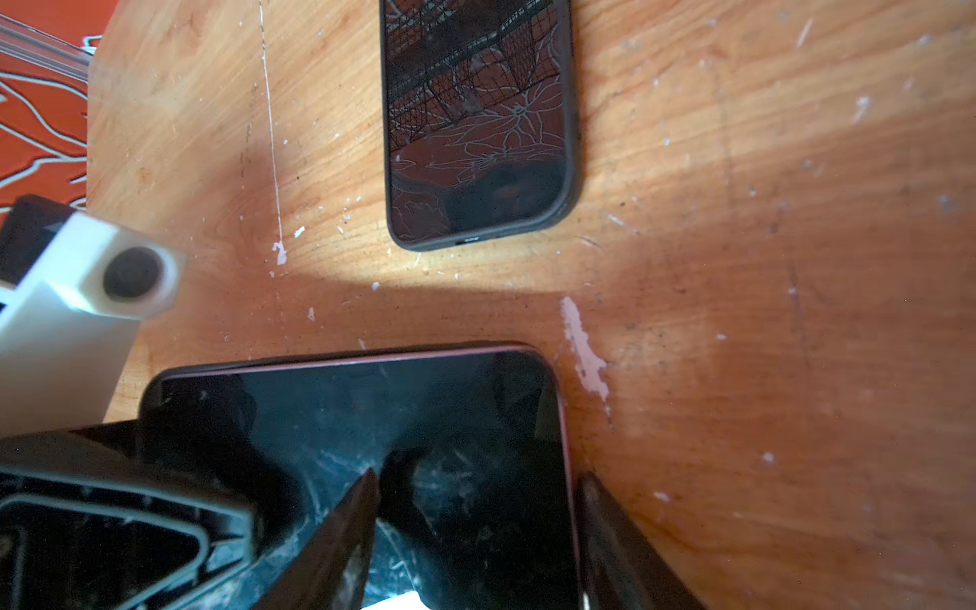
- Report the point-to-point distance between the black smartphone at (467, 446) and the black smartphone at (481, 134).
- 8.9 centimetres
